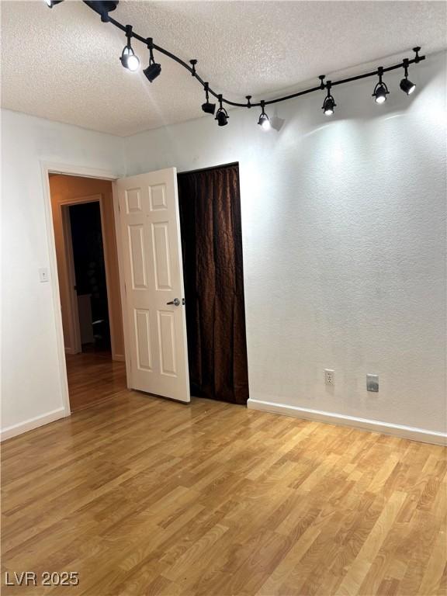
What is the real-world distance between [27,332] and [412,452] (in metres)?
3.06

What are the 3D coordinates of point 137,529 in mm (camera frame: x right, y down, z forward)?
(-443, 1196, 2281)

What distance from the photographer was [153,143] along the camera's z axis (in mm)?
4297

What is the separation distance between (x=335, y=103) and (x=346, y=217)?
834 millimetres

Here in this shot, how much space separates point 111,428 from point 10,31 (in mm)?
2789

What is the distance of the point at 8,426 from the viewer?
3506 mm

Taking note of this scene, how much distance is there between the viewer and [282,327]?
3674mm

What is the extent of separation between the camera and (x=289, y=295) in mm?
3600

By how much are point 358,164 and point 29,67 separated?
7.39 ft

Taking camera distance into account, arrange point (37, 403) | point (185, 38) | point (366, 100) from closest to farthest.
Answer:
1. point (185, 38)
2. point (366, 100)
3. point (37, 403)

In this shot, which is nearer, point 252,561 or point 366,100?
point 252,561

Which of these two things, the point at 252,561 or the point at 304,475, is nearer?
the point at 252,561

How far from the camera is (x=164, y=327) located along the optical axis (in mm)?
4156

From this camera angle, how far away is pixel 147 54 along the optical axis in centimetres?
263

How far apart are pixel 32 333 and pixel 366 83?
3.21 metres

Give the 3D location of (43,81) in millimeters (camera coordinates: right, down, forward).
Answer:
(-1199, -1437, 2938)

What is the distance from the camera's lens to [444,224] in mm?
2895

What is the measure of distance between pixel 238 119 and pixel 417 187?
158cm

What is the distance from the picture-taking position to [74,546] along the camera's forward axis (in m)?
2.18

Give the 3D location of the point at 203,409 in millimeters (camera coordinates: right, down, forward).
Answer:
(-177, 998, 3959)

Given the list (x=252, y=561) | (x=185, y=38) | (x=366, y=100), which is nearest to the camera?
(x=252, y=561)

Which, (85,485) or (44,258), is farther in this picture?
(44,258)

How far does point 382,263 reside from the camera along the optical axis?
10.3 feet
